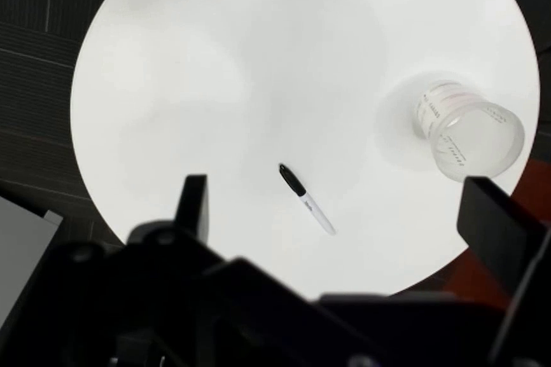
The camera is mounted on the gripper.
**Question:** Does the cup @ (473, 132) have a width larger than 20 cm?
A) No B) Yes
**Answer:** A

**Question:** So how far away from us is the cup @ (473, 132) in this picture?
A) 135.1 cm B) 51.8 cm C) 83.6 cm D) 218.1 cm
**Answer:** B

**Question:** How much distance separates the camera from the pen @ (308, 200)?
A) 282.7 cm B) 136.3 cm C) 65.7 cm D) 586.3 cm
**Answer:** C

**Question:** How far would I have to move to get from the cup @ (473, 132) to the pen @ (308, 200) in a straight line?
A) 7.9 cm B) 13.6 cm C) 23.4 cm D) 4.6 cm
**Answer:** C

